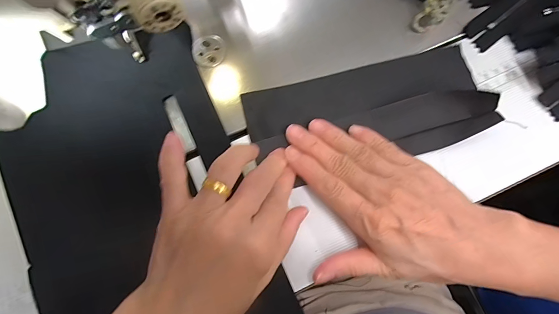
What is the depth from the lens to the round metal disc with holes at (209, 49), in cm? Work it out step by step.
Edge pixels: (192, 51), (225, 51)
True size across the line of sight ≈ 2.7 cm
Size in the image = 225 - 192 = 33 px
Focal length ≈ 320 px
Depth = focal length · true size / size in the image = 320 · 2.7 / 33 = 26.2 cm
